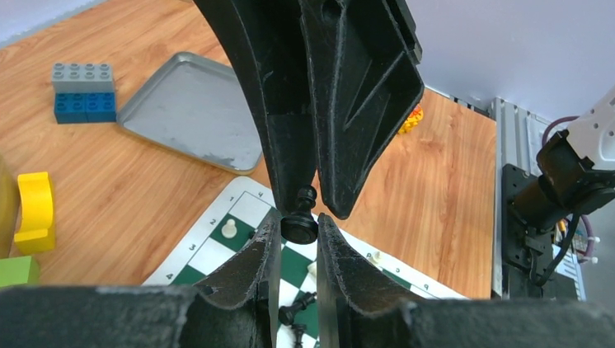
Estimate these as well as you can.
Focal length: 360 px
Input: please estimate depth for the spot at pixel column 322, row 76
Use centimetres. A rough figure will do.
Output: Approximately 14 cm.
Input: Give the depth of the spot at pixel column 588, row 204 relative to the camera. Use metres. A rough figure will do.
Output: 0.43 m, roughly.
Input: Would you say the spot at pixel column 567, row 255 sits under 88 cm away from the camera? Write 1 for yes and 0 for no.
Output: 1
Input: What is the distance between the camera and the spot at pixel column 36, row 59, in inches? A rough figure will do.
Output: Depth: 18 in.
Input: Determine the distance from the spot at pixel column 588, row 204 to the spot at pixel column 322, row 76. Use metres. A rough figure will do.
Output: I'd say 0.45 m.
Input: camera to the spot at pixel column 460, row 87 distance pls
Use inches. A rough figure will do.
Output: That's 30 in.
